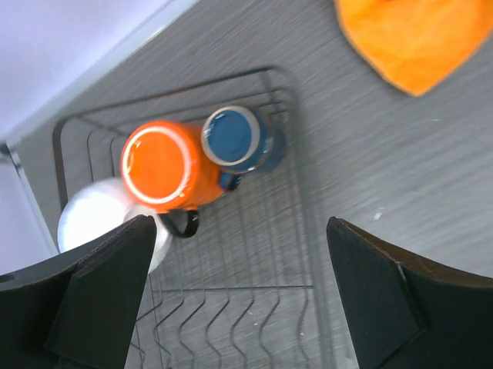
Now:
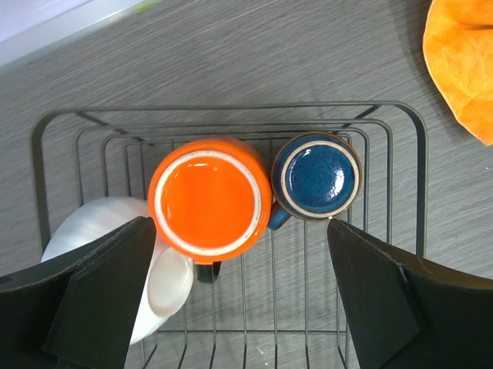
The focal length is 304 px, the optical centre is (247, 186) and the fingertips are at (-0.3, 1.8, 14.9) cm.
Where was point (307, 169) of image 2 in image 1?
[221, 131]
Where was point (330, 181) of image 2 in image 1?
[237, 138]
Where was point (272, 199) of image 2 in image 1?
[206, 160]
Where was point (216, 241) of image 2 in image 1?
[163, 192]
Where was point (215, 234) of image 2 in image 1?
[162, 187]
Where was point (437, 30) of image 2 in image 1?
[356, 8]
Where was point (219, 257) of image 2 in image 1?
[167, 205]
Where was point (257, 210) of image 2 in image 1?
[188, 166]
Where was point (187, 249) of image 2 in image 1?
[146, 200]
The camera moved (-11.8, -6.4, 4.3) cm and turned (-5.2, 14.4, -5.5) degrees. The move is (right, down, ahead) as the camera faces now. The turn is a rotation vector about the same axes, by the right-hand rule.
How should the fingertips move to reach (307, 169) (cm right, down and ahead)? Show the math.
Same point in image 1: (221, 131)
Lens distortion: small
With the camera's turn undone = (221, 131) rotated by (5.2, -14.4, 5.5) degrees = (147, 92)
Disparity in x = 147 - 307 = -160 px
Pixels from centre = 147 - 247 = -100 px
Depth = (focal length * move right - pixels from centre * move ahead) / disparity = (304 * (-11.8) - (-100) * 4.3) / (-160) = (-3587.2 - (-430)) / (-160) = -3157.2 / (-160) = 19.7 cm
Right of the camera = (x - centre x) * depth / focal length = (307 - 247) * 19.7 / 304 = 3.9 cm
Down from the camera = (y - centre y) * depth / focal length = (169 - 186) * 19.7 / 304 = -1.1 cm
From the fingertips = (right, down, depth) - fingertips = (3.9, -1.1, 19.7) - (-0.3, 1.8, 14.9) = (4.2, -2.9, 4.8) cm
Between the fingers? no
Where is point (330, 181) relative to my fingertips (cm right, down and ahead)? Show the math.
Same point in image 1: (237, 138)
Lens distortion: small
With the camera's turn undone = (237, 138) rotated by (5.2, -14.4, 5.5) degrees = (164, 102)
Disparity in x = 164 - 330 = -166 px
Pixels from centre = 164 - 247 = -83 px
Depth = (focal length * move right - pixels from centre * move ahead) / disparity = (304 * (-11.8) - (-83) * 4.3) / (-166) = (-3587.2 - (-356.9)) / (-166) = -3230.3 / (-166) = 19.5 cm
Right of the camera = (x - centre x) * depth / focal length = (330 - 247) * 19.5 / 304 = 5.3 cm
Down from the camera = (y - centre y) * depth / focal length = (181 - 186) * 19.5 / 304 = -0.3 cm
From the fingertips = (right, down, depth) - fingertips = (5.3, -0.3, 19.5) - (-0.3, 1.8, 14.9) = (5.6, -2.1, 4.6) cm
Between the fingers? no
